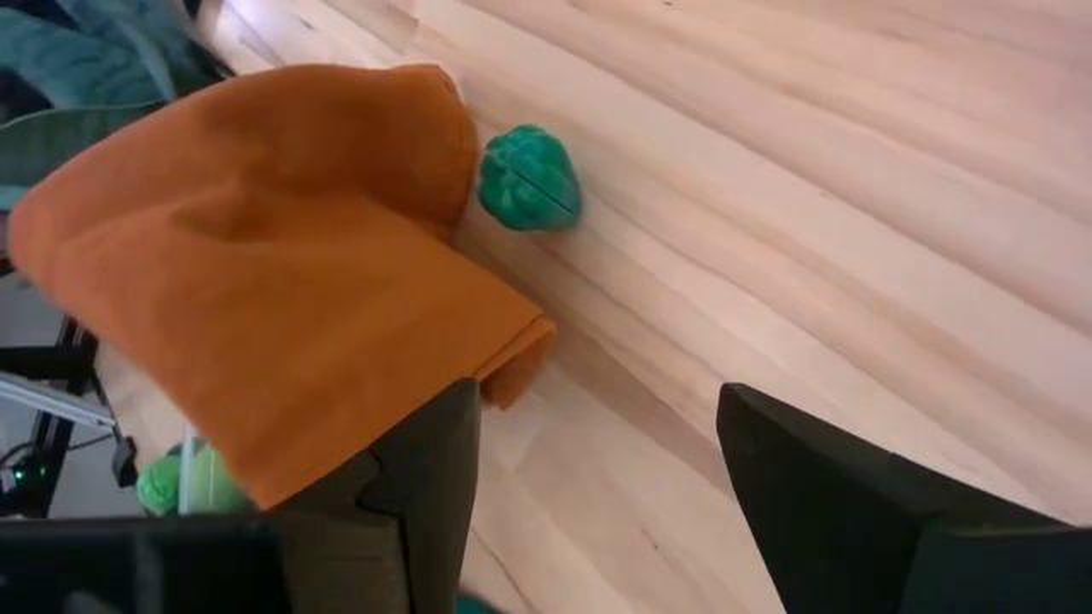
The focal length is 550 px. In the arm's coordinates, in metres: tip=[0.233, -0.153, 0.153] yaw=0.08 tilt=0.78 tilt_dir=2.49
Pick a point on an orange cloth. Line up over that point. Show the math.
Orange cloth: pixel (232, 237)
Where the gripper would land: (791, 397)
Offset right in the picture ~ -0.131 m
Offset up in the picture ~ 0.052 m
Picture right, in the arm's axes = (cos(yaw), sin(yaw)) = (cos(0.08), sin(0.08)) = (0.997, 0.080)
Picture up, in the arm's axes = (-sin(yaw), cos(yaw)) = (-0.080, 0.997)
Move = offset right * picture right + offset up * picture up = -0.131 * (0.997, 0.080) + 0.052 * (-0.080, 0.997) = (-0.135, 0.041) m
New position = tip + move = (0.233, -0.153) + (-0.135, 0.041) = (0.098, -0.112) m
Distance to move = sqrt((-0.135)**2 + 0.041**2) = 0.141 m
Already lined up (within 0.02 m)? 0.141 >= 0.02, so no
